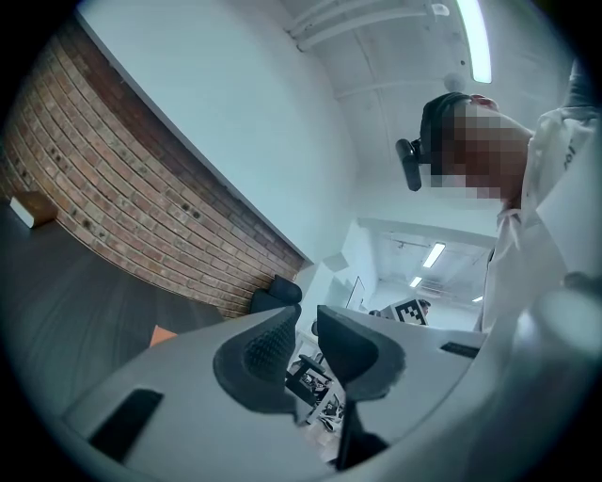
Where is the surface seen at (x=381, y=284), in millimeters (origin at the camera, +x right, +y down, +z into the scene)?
(3307, 1947, 5344)

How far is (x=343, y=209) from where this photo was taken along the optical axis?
5.385 feet

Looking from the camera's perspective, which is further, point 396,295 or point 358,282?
point 396,295

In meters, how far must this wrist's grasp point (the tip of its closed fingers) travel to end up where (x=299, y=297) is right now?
1.166

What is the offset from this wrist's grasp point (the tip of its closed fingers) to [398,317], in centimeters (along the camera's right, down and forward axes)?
(13.9, 6.8, 6.7)

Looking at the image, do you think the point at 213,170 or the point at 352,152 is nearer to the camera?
the point at 213,170

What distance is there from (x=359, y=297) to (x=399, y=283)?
3825 millimetres

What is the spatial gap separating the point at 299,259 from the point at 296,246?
31.0 centimetres

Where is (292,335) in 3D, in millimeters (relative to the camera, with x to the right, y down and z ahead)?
(-8, 76, 98)

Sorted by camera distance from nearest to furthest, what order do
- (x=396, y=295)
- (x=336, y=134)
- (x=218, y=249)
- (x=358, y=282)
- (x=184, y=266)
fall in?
(x=184, y=266)
(x=218, y=249)
(x=336, y=134)
(x=358, y=282)
(x=396, y=295)

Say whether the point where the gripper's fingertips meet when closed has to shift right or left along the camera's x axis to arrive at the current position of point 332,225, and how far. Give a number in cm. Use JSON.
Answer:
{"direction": "right", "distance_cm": 32.0}

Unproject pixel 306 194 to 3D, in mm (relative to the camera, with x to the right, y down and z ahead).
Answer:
(31, -355, 1116)

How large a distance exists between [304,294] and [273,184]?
0.971m

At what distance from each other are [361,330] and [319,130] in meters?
1.465

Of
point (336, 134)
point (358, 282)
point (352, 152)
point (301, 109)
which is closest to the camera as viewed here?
point (301, 109)

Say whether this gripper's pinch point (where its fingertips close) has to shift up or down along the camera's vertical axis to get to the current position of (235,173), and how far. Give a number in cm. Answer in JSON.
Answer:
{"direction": "up", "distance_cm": 38.5}

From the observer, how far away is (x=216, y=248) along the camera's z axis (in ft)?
2.513

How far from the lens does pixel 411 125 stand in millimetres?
1126

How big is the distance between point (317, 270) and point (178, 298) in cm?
111.4

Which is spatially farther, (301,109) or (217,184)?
(301,109)

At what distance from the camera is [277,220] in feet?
3.080

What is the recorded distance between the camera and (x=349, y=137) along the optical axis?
5.186 ft

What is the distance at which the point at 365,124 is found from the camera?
138.7cm

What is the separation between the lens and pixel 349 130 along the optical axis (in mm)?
1546

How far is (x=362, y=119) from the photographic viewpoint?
1341mm

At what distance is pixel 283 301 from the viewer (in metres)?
1.077

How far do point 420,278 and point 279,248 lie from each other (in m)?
4.883
